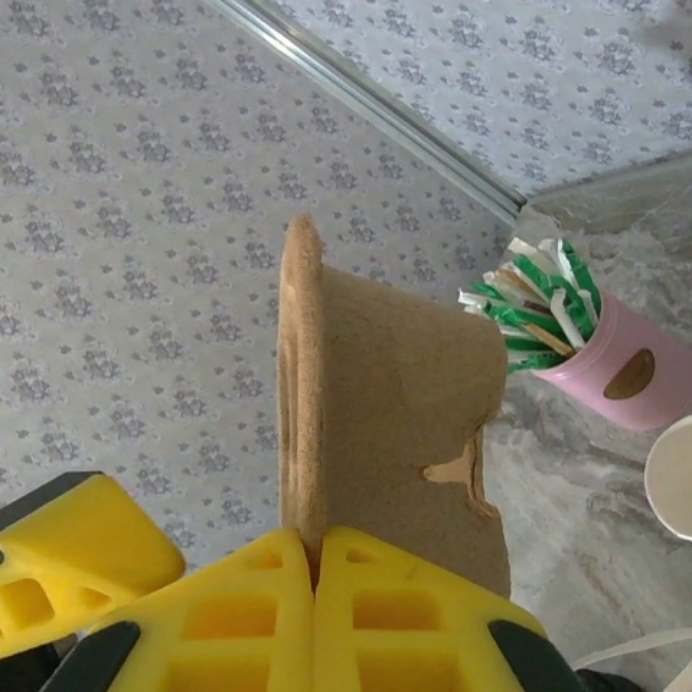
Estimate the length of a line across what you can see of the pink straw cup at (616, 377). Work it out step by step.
Actual size: about 9.7 cm
Edge pixels: (595, 410), (652, 325)
Size in pixels = sqrt((652 - 595)^2 + (410 - 325)^2) = 102 px
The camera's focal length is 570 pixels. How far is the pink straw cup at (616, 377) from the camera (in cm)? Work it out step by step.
Depth = focal length * actual size / size in pixels = 570 * 9.7 / 102 = 54.2 cm
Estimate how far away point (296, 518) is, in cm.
8.8
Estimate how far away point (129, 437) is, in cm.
74.7
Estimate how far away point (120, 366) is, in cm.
74.0
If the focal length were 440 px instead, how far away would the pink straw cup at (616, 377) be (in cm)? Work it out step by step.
Depth = focal length * actual size / size in pixels = 440 * 9.7 / 102 = 41.8 cm
